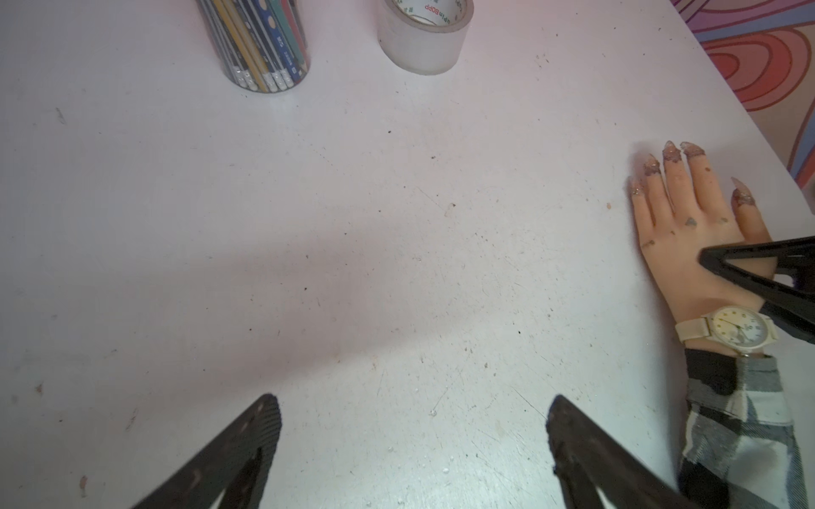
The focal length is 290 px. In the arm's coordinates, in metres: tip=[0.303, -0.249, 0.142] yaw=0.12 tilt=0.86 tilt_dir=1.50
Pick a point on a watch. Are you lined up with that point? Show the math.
Watch: at (734, 325)
Where the gripper would land if it went straight down: (371, 388)
Offset right in the image ≈ 0.278 m
Offset up in the image ≈ 0.040 m
Image right, in the arm's axes = (cos(yaw), sin(yaw)) = (cos(0.12), sin(0.12)) = (0.993, 0.120)
Image up, in the arm's axes = (-sin(yaw), cos(yaw)) = (-0.120, 0.993)
Move = offset right × image right + offset up × image up = 0.278 × (0.993, 0.120) + 0.040 × (-0.120, 0.993) = (0.271, 0.073) m
New position = tip + move = (0.303, -0.249) + (0.271, 0.073) = (0.574, -0.176) m
Length of the move = √(0.271² + 0.073²) = 0.281 m
Lined up (within 0.02 m)? 0.281 ≥ 0.02, so no
